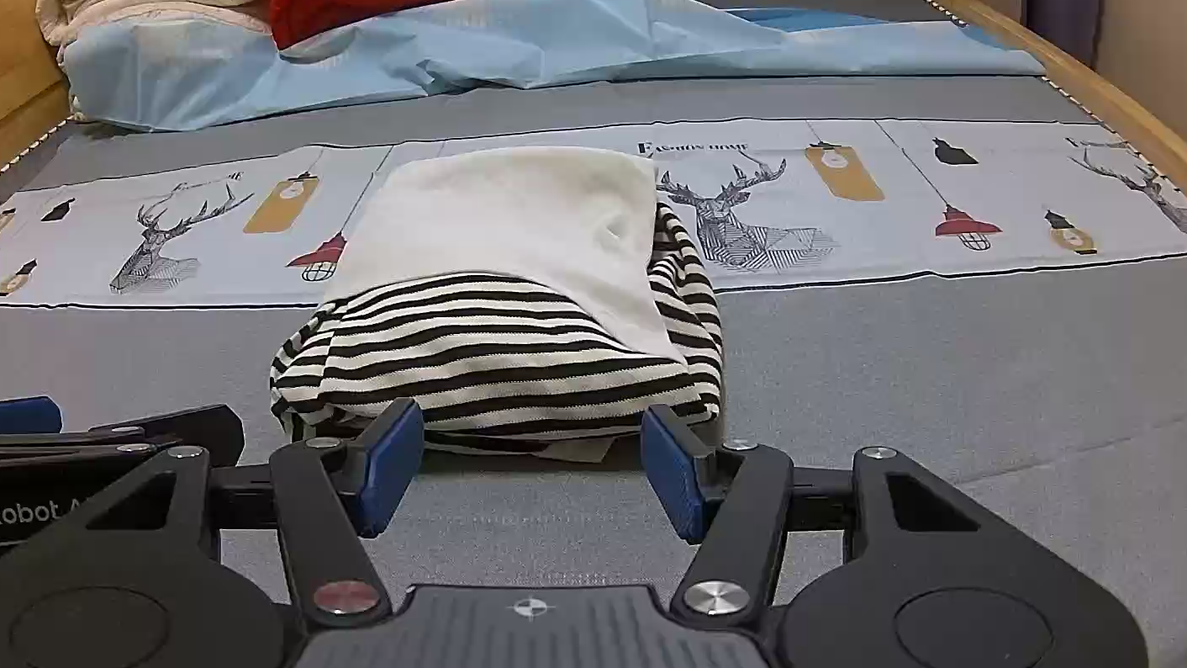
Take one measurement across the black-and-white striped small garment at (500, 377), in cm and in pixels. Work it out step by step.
Actual span: about 11.4 cm
Edge pixels: (470, 273), (523, 452)
Apparent span = sqrt((523 - 470)^2 + (452 - 273)^2) = 187 px
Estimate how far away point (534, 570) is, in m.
0.30
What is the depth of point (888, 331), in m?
0.41
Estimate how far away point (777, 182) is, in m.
0.59
